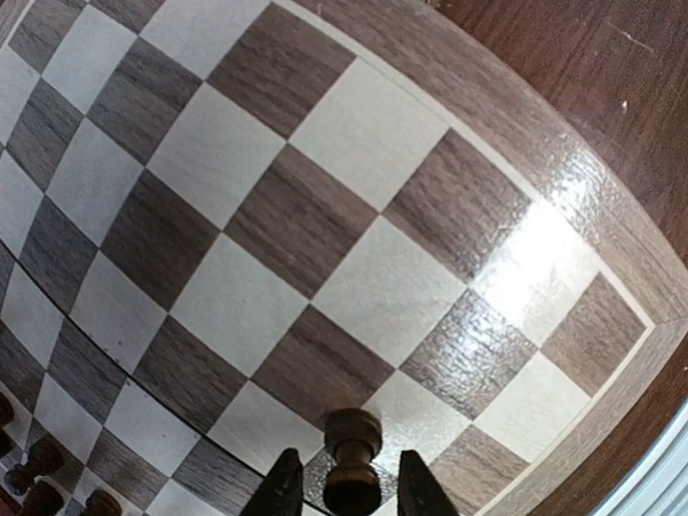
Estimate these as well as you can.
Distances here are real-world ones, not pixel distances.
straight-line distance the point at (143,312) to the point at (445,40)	11.6 cm.
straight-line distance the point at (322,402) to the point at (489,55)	10.9 cm.
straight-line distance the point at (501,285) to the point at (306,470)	8.2 cm.
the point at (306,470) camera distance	11.0 cm.
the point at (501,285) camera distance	9.9 cm.
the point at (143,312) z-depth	10.5 cm.
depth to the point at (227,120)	9.6 cm.
